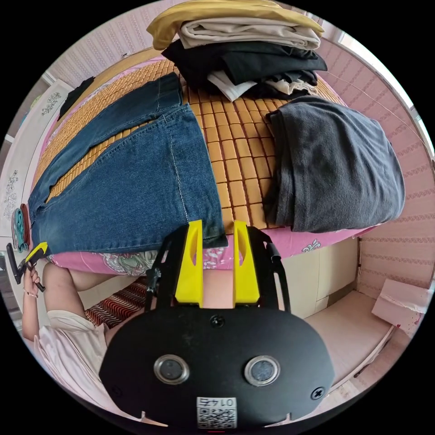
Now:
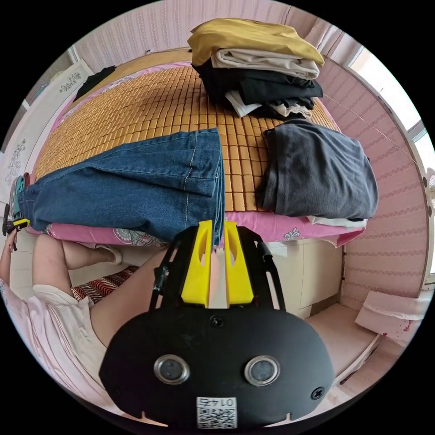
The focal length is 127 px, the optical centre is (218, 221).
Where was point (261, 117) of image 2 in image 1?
[258, 98]
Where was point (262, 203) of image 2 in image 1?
[274, 218]
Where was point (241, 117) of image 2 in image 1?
[233, 101]
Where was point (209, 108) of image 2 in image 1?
[190, 97]
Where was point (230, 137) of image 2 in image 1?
[221, 129]
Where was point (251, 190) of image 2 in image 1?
[258, 201]
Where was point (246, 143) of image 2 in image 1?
[243, 134]
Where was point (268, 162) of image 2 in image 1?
[277, 157]
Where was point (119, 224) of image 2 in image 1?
moved
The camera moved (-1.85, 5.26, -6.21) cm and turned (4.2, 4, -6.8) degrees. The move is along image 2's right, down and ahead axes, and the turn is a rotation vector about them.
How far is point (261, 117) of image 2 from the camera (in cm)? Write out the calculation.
Same point in image 1: (258, 98)
Lens distortion: too large to triangulate
Estimated depth ≈ 28.2 cm
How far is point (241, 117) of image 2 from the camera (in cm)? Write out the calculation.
Same point in image 1: (233, 101)
Lens distortion: too large to triangulate
Estimated depth ≈ 27.2 cm
